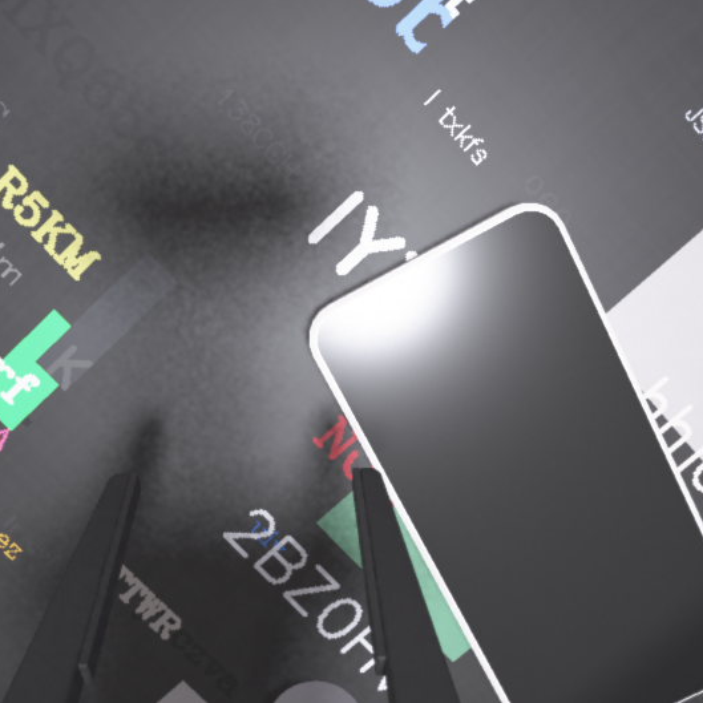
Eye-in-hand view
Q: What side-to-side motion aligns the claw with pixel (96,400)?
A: Seen from the wrist camera, pixel (96,400) is offset from the fingertips by 4.5 cm left.
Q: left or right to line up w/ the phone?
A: To line up with the phone, the gripper must shift right.
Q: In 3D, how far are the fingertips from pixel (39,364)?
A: Measured at the fingertips, my distance to pixel (39,364) is 7.9 cm.
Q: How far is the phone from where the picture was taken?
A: The phone appears at a camera distance of 17.9 cm.
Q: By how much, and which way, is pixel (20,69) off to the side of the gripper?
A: To line the gripper up with pixel (20,69), it needs to move 6.0 cm left.
